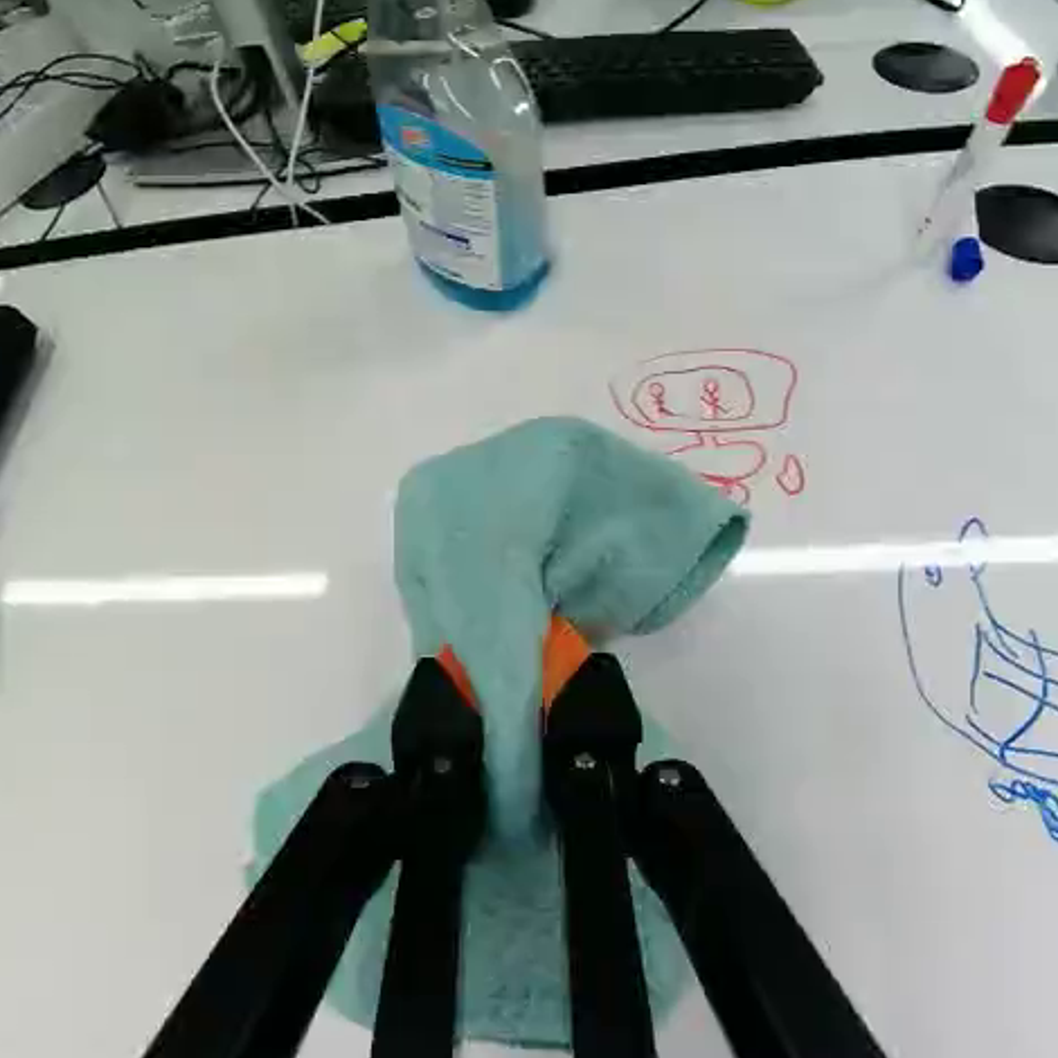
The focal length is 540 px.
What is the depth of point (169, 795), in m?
0.265
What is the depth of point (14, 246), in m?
0.486
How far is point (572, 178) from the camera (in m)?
0.457
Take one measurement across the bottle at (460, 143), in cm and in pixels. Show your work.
Real size: about 9.2 cm
Edges: (390, 157), (538, 128)
Size in the image = sqrt((538 - 390)^2 + (157 - 128)^2) = 151 px
